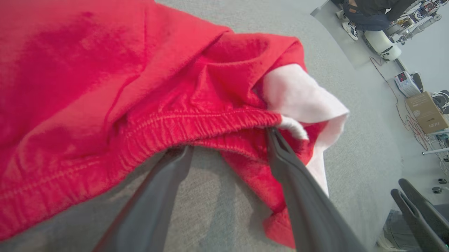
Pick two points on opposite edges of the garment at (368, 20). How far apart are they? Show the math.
True size ≈ 51.4 cm
Edge pixels: (344, 11), (387, 27)
Apparent size = sqrt((387 - 344)^2 + (27 - 11)^2) = 46 px
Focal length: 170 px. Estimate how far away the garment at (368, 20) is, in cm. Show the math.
Distance = focal length * true size / apparent size = 170 * 51.4 / 46 = 190.0 cm
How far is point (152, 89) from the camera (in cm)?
8.9
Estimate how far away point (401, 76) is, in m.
2.234
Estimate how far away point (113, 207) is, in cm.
8.9
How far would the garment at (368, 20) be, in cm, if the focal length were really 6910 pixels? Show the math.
Distance = focal length * true size / apparent size = 6910 * 51.4 / 46 = 7721.2 cm
